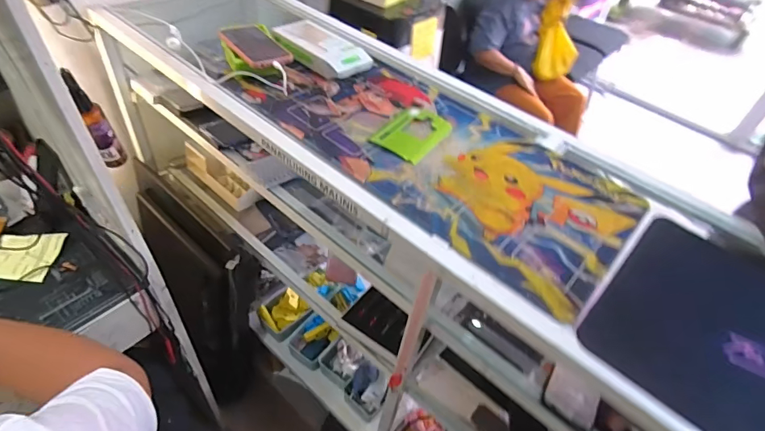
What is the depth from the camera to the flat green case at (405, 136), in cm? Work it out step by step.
Edge pixels: (368, 140), (452, 126)
Physical size across the view ≈ 13.7 cm
Size in the image = √((452 − 368)² + (140 − 126)²) = 85 px
Focal length ≈ 430 px
Distance = focal length × physical size / size in the image = 430 × 13.7 / 85 = 69.3 cm
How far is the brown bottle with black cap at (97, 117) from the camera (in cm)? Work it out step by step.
Edge pixels: (67, 69), (118, 167)
Physical size across the view ≈ 16.8 cm
Size in the image = √((118 − 67)² + (167 − 69)²) = 110 px
Distance = focal length × physical size / size in the image = 430 × 16.8 / 110 = 65.7 cm
